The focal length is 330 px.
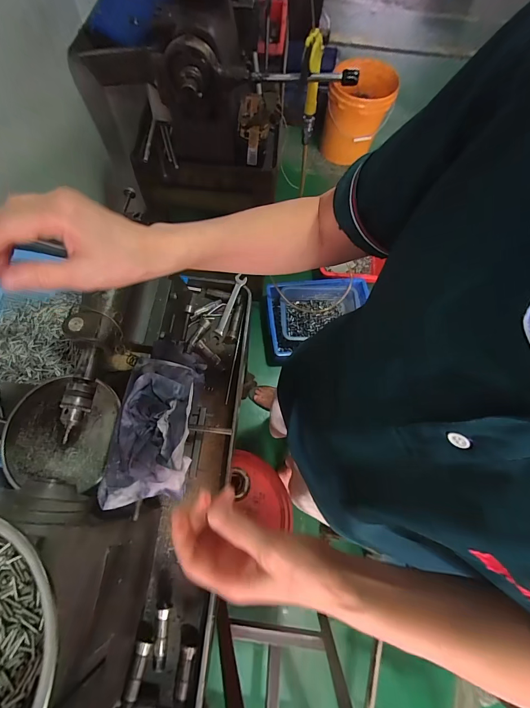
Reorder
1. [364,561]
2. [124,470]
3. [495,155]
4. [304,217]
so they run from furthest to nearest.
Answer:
[124,470] > [304,217] > [364,561] > [495,155]

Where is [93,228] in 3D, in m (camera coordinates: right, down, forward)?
(-0.117, -0.085, 0.207)

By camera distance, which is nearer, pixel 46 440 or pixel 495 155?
pixel 495 155

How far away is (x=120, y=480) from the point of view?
35.8 centimetres

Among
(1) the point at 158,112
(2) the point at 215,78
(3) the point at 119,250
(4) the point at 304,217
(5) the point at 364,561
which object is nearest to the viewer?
(3) the point at 119,250

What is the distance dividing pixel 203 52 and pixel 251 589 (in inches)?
30.35

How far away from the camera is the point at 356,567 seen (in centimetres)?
28.0

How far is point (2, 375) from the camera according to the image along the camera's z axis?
533 millimetres

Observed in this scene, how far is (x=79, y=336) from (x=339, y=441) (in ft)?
1.026

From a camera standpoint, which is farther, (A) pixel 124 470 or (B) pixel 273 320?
(B) pixel 273 320

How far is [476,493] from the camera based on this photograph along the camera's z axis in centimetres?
19.6

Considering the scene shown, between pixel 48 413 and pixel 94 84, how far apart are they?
1.037m

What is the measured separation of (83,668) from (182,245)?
437 millimetres

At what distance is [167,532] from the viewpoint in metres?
0.544

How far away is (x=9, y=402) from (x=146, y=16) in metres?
0.996

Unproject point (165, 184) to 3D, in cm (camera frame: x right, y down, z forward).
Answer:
(-26.8, -45.0, 81.8)

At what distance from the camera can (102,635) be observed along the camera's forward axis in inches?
15.02

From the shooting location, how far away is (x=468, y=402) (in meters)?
0.179

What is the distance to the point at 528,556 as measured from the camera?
0.586 ft

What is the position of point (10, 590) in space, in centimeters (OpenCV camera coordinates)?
(-20.8, 19.0, 26.4)

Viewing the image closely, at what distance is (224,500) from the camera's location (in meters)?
0.285

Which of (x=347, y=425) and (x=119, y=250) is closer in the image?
(x=119, y=250)

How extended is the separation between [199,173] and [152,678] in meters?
0.950
